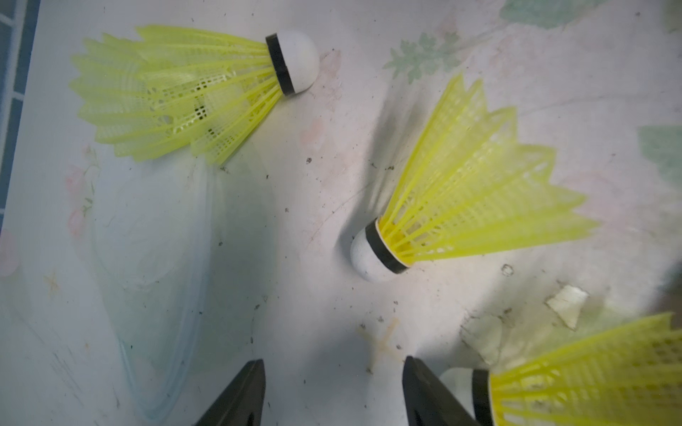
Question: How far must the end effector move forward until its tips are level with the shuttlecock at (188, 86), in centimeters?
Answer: roughly 7.7 centimeters

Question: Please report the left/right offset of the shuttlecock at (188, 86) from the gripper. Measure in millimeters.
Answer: left 74 millimeters

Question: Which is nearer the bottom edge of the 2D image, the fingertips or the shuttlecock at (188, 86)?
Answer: the fingertips

